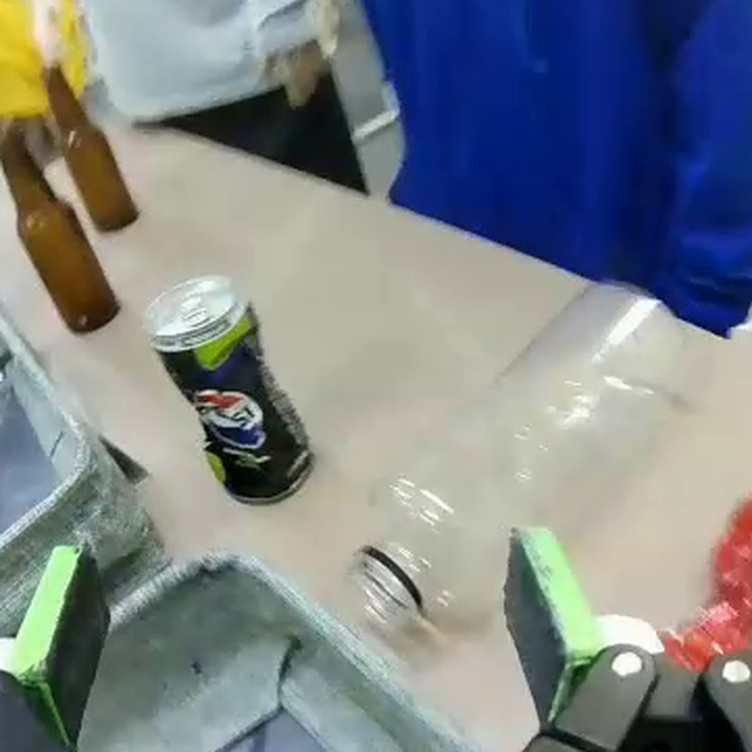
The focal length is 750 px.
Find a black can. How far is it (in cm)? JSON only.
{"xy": [230, 388], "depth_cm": 40.5}
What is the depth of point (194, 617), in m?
0.328
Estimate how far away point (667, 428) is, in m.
0.413
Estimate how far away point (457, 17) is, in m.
0.558
